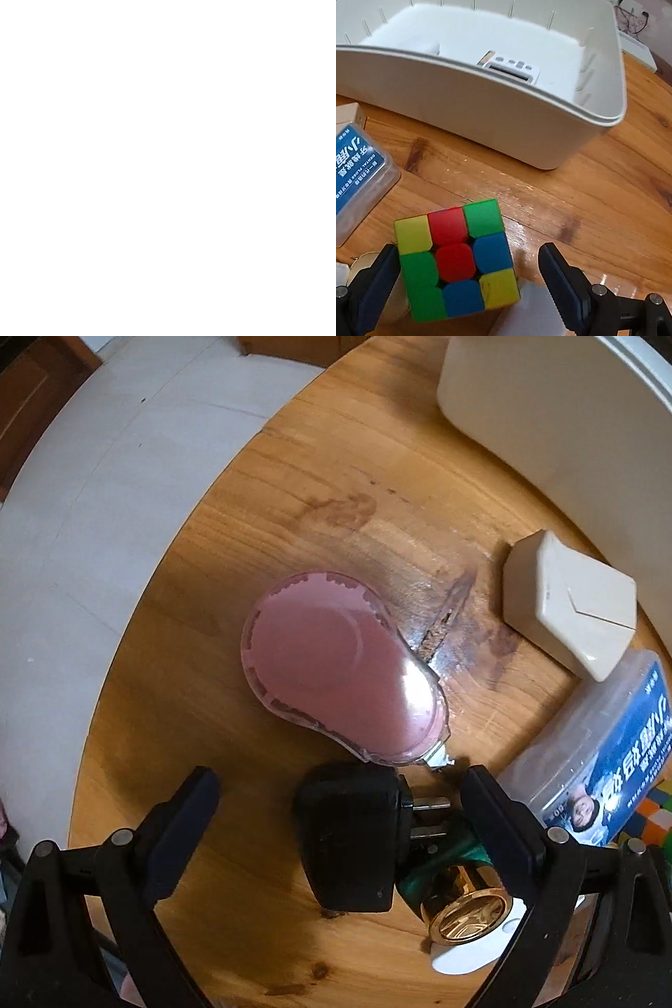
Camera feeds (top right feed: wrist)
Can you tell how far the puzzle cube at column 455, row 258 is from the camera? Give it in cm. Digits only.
8.9
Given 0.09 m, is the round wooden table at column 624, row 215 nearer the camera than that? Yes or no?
No
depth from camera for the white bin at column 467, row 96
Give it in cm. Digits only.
11.4
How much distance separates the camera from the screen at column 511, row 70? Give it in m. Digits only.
0.176
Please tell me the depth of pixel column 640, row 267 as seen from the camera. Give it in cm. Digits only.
15.0
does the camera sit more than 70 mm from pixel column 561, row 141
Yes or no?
Yes
